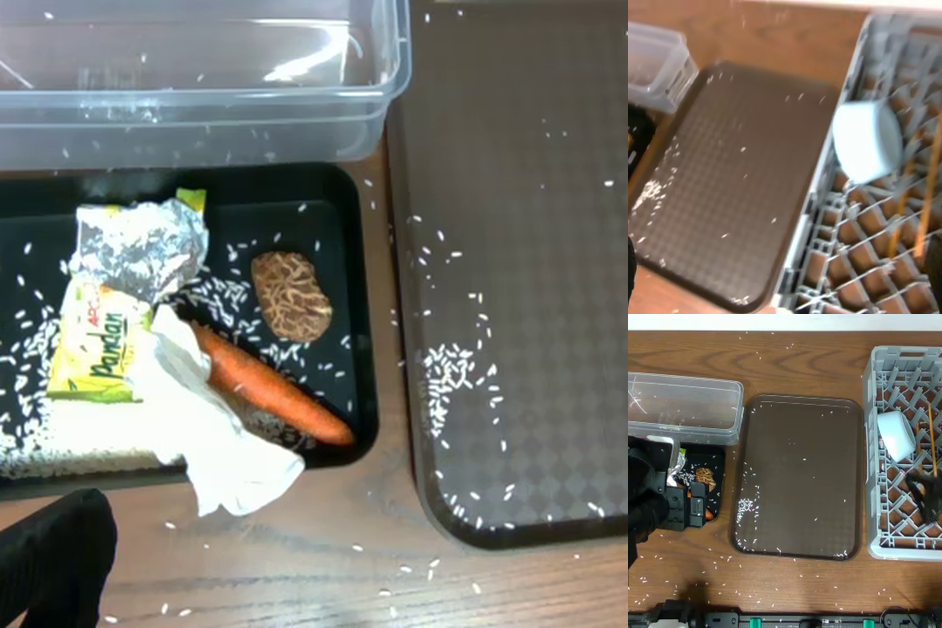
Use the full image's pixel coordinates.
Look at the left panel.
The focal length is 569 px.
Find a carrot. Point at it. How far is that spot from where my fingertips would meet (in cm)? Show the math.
Where the fingertips would meet: pixel (377, 514), depth: about 9.5 cm
Carrot: pixel (274, 384), depth: about 34.2 cm
Forward = object depth - fingertip depth = 34.2 - 9.5 = 24.7 cm
Right of the fingertips: about -6.4 cm
Down from the fingertips: about 0.9 cm
Total distance = sqrt(forward^2 + right^2 + down^2) = sqrt(24.7^2 + (-6.4)^2 + 0.9^2) = 25.5 cm
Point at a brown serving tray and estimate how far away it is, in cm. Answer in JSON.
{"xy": [606, 262], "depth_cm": 39.8}
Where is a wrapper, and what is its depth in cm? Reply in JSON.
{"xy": [126, 288], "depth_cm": 34.9}
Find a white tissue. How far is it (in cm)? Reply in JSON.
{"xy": [213, 437], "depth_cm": 29.3}
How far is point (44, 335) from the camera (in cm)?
35.7
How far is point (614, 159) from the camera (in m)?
0.414
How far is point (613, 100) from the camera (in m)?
0.424
